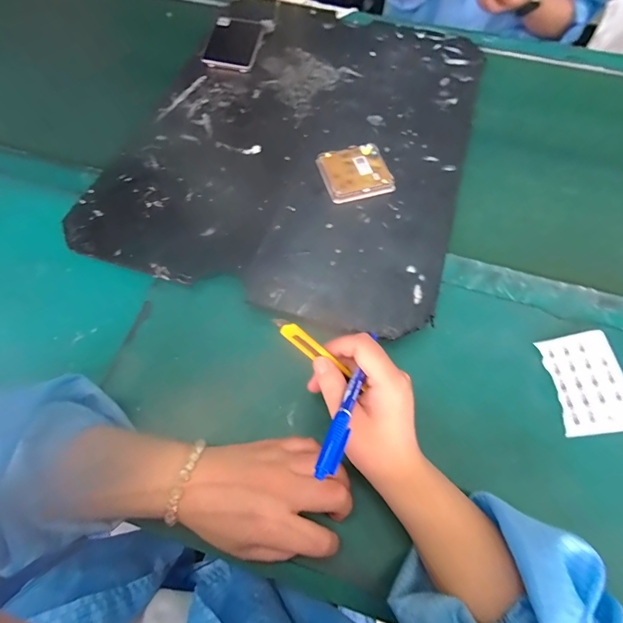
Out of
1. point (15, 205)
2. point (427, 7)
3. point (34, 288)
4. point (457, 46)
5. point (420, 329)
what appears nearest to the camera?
point (420, 329)

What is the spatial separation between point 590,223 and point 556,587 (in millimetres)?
409

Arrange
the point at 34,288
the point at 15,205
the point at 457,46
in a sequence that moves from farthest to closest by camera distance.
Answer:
the point at 457,46 → the point at 15,205 → the point at 34,288

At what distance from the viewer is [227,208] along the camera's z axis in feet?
1.39

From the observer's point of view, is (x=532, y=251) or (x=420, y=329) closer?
(x=420, y=329)

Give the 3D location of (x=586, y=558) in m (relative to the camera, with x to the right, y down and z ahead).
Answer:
(0.182, 0.163, 0.238)

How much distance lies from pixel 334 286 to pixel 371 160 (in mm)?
185

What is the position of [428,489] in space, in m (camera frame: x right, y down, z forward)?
(0.085, 0.129, 0.260)

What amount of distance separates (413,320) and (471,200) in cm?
19.7

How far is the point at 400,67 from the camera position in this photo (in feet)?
1.79

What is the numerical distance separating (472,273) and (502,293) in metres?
0.04

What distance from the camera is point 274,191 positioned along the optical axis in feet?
1.44

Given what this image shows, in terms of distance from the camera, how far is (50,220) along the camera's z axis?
1.394 feet

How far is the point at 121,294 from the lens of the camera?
388 mm

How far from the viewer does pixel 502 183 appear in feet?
1.50

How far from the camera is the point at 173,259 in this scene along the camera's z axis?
1.292 feet

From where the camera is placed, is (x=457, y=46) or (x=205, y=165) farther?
(x=457, y=46)

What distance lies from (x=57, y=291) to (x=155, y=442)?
0.23 m

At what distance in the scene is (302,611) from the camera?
1.003ft

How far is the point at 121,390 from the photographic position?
1.141 ft

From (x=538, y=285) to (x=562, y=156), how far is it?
229 mm

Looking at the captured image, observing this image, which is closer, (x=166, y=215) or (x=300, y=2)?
(x=166, y=215)

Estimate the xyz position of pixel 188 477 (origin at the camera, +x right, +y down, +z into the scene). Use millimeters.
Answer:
(-93, 126, 273)
